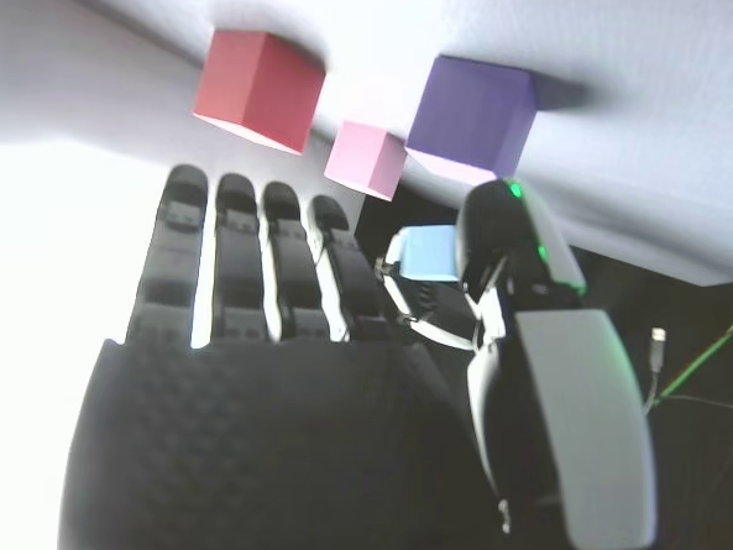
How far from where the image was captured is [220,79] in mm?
258

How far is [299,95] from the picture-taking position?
0.271 meters

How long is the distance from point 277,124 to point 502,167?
0.155 metres

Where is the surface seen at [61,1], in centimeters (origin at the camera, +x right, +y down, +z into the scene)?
(-23.6, -21.2, 29.0)

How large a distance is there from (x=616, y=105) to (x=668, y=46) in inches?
2.22

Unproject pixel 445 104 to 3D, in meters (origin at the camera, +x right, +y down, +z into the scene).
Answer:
(0.038, -0.081, 0.189)

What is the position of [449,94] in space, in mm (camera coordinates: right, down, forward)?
(39, -86, 188)

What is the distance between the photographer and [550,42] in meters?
0.151

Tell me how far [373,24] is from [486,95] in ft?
0.205

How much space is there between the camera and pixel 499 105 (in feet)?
0.592

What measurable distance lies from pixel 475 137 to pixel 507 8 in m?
0.054

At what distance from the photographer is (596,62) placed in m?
0.153

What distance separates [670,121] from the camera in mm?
177

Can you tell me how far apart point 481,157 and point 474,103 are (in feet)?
0.086

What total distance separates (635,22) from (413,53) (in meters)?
0.106

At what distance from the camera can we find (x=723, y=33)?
11.2 centimetres

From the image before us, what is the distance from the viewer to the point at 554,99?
0.650ft

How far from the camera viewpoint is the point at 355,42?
211 mm
